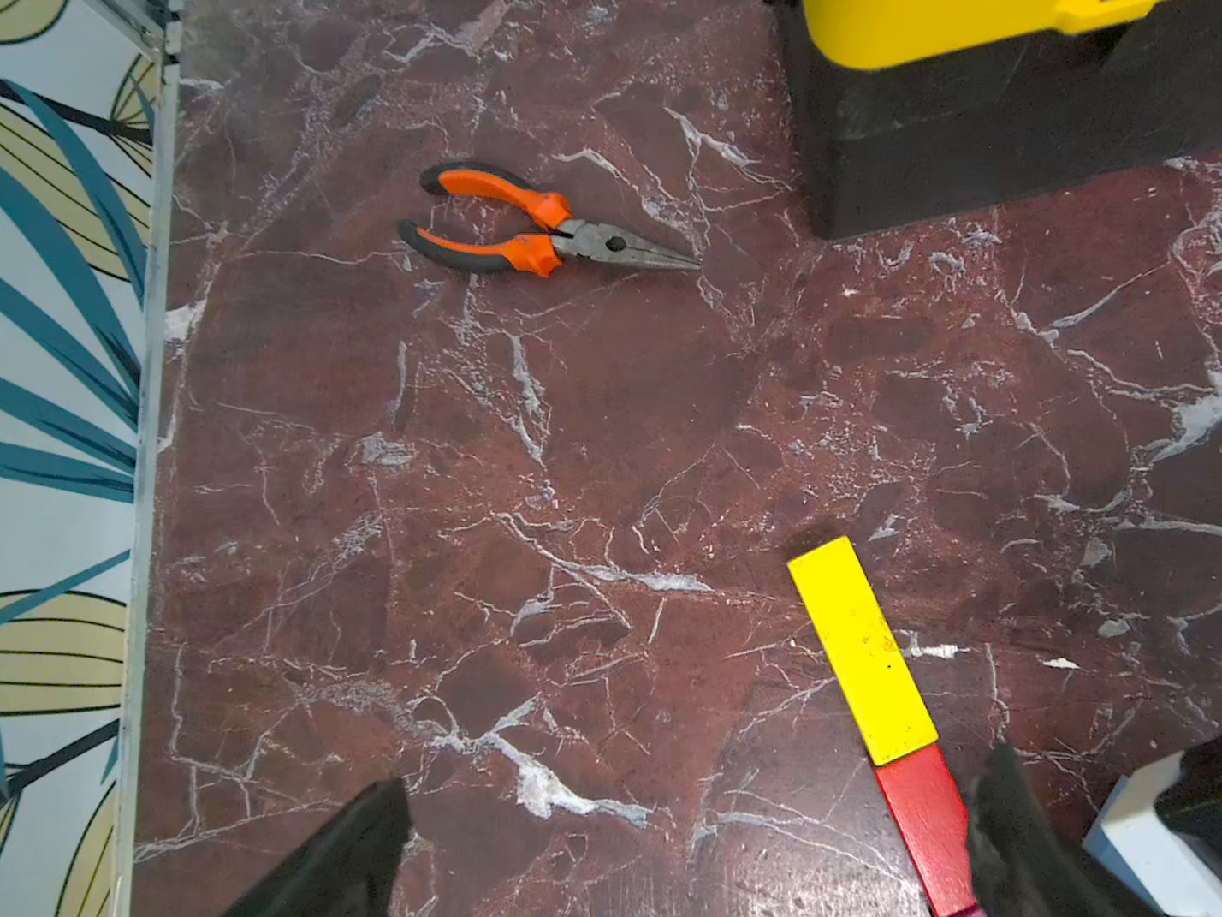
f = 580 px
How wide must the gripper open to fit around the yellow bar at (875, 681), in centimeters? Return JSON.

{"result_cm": 2.9}

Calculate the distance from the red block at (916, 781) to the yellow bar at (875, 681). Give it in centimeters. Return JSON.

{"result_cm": 4.1}

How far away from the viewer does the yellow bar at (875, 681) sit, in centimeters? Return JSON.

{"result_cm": 25.3}

